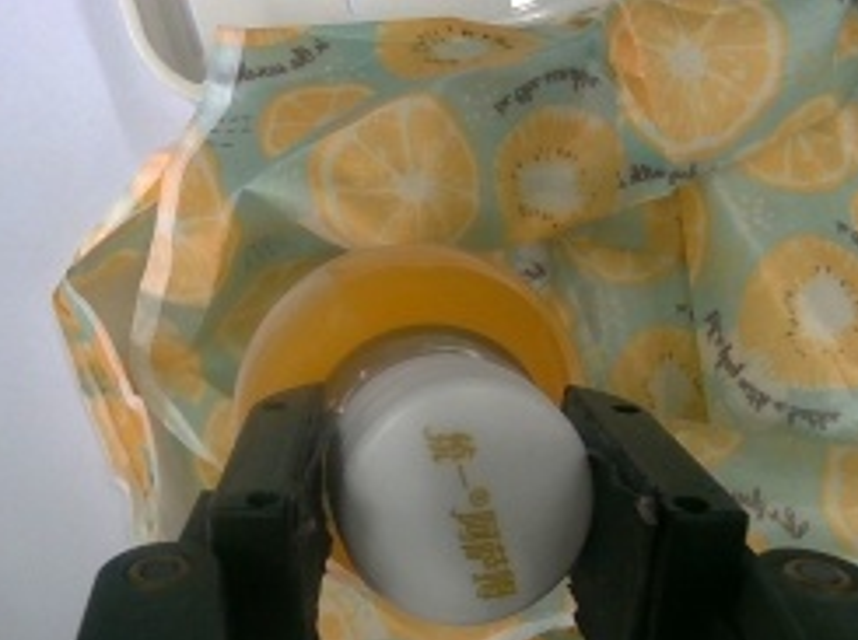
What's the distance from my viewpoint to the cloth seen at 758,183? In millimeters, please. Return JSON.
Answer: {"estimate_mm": 232}
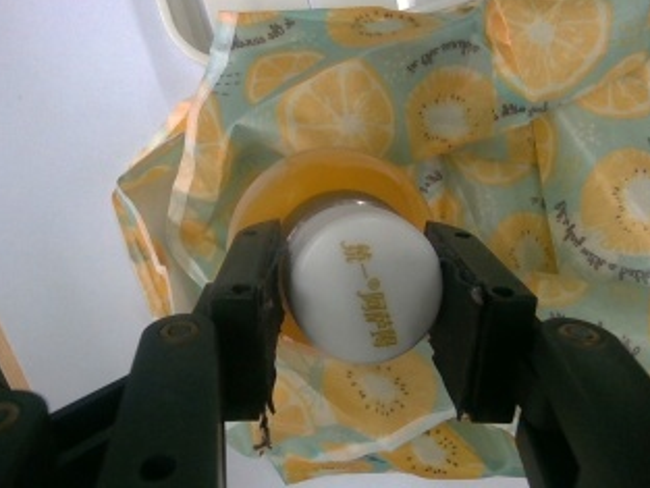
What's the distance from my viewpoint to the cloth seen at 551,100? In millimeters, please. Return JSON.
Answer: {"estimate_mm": 191}
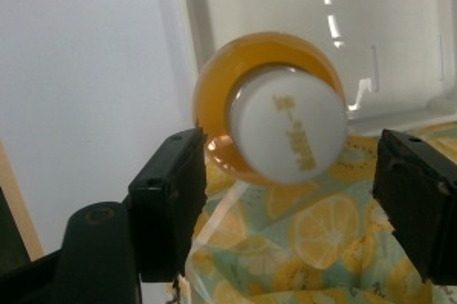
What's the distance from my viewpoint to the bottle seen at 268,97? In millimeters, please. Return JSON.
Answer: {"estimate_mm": 86}
